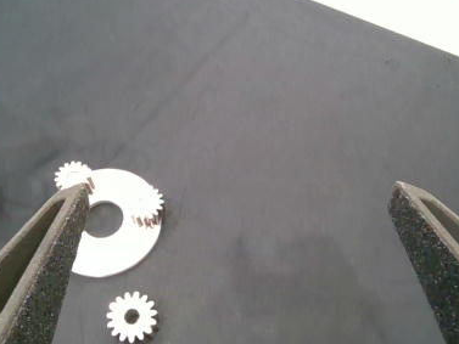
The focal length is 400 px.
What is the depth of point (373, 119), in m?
0.54
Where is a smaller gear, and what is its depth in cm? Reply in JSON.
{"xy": [133, 314], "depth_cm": 42.6}
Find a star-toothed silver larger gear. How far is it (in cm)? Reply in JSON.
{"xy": [146, 207], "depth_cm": 45.1}
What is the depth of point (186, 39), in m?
0.62
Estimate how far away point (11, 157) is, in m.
0.52
